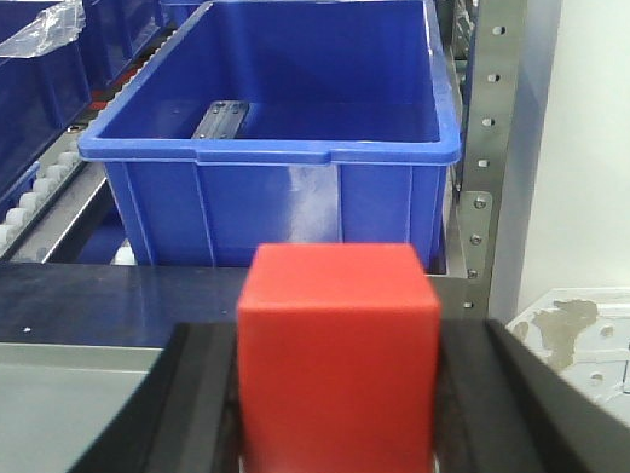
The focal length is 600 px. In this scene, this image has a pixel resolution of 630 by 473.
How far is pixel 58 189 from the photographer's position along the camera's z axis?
806mm

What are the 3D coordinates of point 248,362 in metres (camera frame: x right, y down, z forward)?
(-0.011, 0.020, 0.098)

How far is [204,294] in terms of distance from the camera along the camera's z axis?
562 mm

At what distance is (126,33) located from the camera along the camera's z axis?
43.15 inches

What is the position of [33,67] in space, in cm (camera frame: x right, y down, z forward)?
(-38.1, -23.0, 82.3)

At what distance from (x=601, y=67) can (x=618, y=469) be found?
70.0cm

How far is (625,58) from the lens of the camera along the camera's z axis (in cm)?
65.6

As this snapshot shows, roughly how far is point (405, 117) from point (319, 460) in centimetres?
81.7

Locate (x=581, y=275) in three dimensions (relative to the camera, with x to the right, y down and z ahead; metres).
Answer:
(0.351, 0.051, 0.793)

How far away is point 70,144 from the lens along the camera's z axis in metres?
0.936

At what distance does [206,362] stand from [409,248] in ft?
0.156

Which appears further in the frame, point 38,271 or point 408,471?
point 38,271

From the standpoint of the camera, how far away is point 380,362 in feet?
0.334

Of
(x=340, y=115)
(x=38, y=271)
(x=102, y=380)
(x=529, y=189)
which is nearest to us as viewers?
(x=102, y=380)

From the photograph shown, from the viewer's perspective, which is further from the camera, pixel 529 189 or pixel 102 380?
pixel 529 189

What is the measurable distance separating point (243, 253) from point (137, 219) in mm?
106

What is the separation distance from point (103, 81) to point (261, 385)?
103.3 cm

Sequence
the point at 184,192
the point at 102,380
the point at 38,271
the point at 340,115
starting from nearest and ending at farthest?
1. the point at 102,380
2. the point at 184,192
3. the point at 38,271
4. the point at 340,115

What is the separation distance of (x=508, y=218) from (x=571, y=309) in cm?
14.6

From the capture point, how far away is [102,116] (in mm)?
578

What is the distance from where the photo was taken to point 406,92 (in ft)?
3.004

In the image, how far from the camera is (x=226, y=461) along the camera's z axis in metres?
0.086

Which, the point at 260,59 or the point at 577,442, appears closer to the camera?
the point at 577,442
